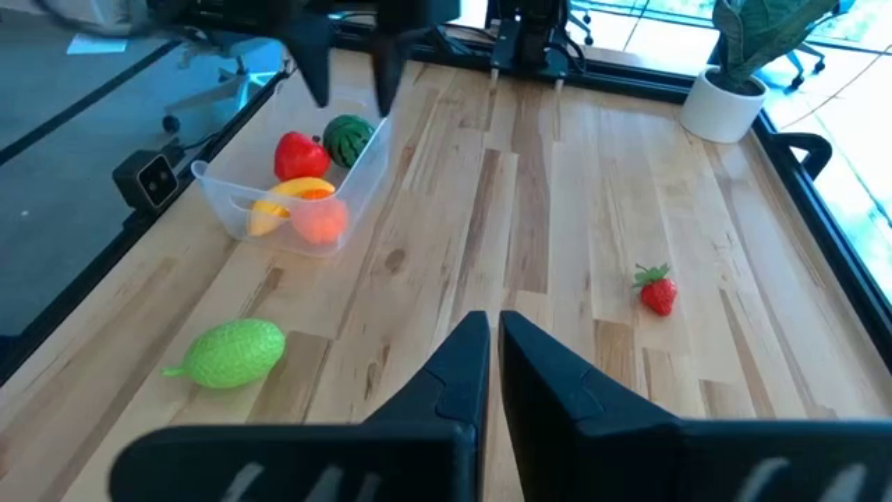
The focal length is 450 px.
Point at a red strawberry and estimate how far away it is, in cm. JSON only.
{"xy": [658, 293], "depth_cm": 42.9}
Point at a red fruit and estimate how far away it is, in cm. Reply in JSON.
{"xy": [301, 155], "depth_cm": 47.4}
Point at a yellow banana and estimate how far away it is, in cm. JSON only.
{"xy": [268, 216], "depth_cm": 40.6}
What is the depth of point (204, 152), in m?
0.525
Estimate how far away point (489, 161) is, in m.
0.580
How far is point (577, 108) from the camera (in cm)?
69.5
